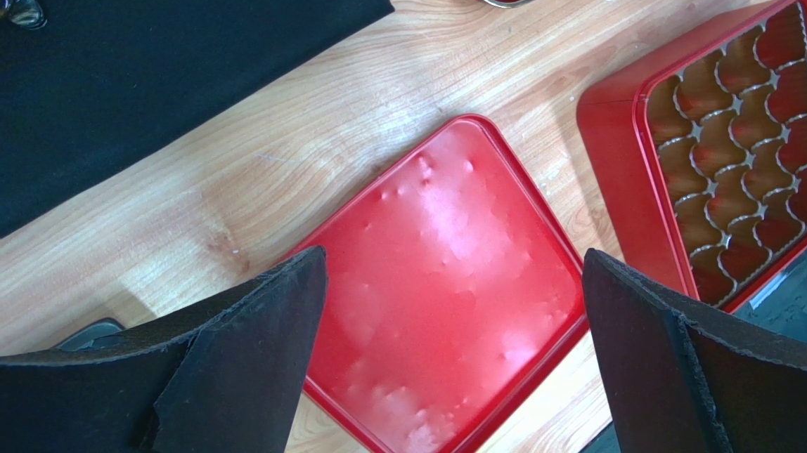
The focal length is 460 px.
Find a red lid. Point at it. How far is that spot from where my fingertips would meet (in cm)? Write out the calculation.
Where the fingertips would meet: pixel (454, 263), depth ≈ 14.9 cm
Red lid: pixel (443, 179), depth ≈ 28.3 cm
Forward = object depth - fingertip depth = 28.3 - 14.9 = 13.4 cm
Right of the fingertips ≈ -0.7 cm
Down from the fingertips ≈ -3.5 cm
Distance = sqrt(forward^2 + right^2 + down^2) = sqrt(13.4^2 + (-0.7)^2 + (-3.5)^2) = 13.9 cm
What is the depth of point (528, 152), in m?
0.308
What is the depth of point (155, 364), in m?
0.064
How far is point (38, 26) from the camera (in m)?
0.191
